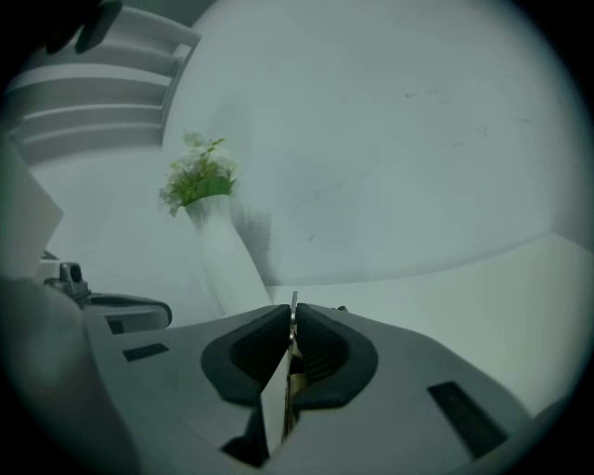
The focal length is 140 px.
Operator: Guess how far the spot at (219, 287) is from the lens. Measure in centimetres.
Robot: 21.7cm
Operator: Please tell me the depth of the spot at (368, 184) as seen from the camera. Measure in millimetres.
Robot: 218mm
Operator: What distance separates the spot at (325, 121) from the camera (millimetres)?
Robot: 218mm
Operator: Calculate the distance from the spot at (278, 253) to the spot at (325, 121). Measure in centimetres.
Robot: 30.4cm
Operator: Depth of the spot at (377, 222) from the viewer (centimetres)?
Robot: 22.8cm
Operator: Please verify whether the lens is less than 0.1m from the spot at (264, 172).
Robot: no
